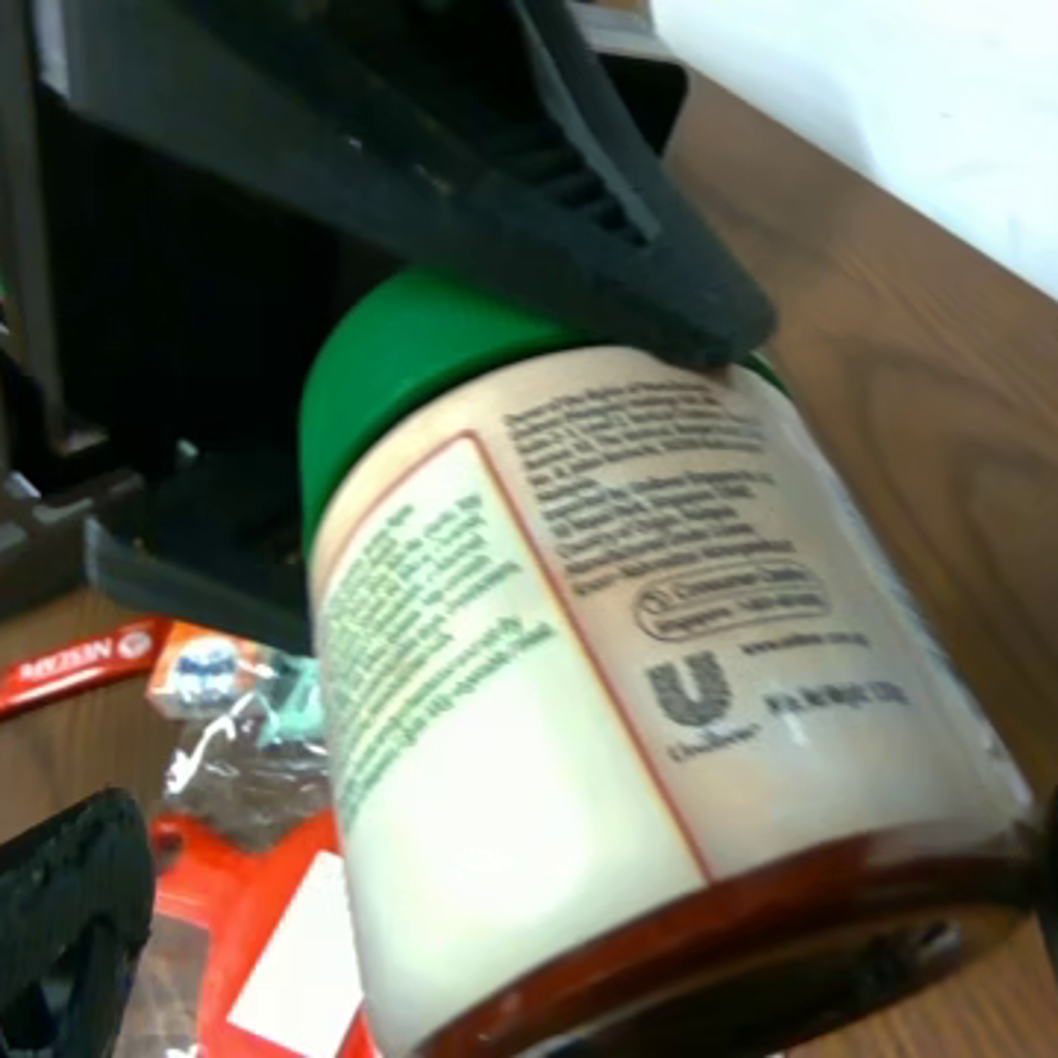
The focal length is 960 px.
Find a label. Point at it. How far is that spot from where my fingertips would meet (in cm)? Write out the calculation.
Where the fingertips would meet: at (574, 874), depth: about 9.5 cm
Label: at (648, 703), depth: about 7.8 cm
Ahead = object depth - fingertip depth = 7.8 - 9.5 = -1.7 cm
Right of the fingertips: about 0.6 cm
Down from the fingertips: about -2.0 cm
Distance = sqrt(ahead^2 + right^2 + down^2) = sqrt((-1.7)^2 + 0.6^2 + (-2.0)^2) = 2.7 cm
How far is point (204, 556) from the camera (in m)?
0.155
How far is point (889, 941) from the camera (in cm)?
8.3
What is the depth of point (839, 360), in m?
0.493
